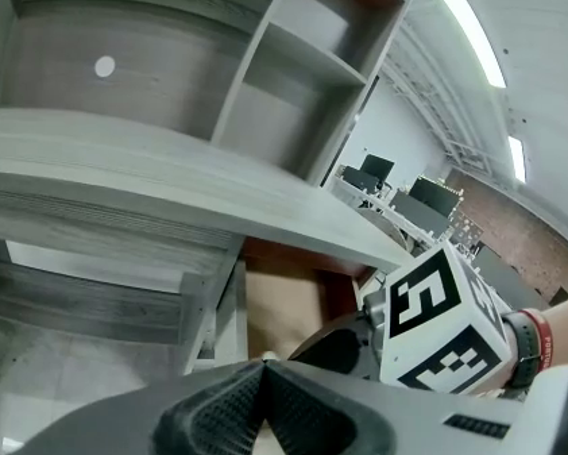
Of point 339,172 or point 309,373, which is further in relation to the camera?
point 339,172

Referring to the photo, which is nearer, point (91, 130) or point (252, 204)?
point (252, 204)

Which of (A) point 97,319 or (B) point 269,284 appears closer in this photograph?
(B) point 269,284

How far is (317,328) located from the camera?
10.68 inches

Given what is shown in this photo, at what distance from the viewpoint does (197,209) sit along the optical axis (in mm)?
111

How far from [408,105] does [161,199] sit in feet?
15.537

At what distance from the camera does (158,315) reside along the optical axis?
1.432 ft

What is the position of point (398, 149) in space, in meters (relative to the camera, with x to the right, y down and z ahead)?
(2.275, -1.597, 3.839)

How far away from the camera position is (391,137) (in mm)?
3671

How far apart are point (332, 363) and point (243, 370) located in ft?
0.453

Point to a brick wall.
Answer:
(537,236)

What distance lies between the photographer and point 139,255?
0.139 metres

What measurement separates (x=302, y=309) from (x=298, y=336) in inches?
1.63

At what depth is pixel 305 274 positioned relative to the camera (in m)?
0.318

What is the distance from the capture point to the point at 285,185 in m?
0.308

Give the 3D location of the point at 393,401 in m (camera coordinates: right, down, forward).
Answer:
(0.039, 0.057, 0.051)

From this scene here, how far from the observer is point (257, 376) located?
0.279 ft

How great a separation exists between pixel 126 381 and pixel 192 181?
600 millimetres
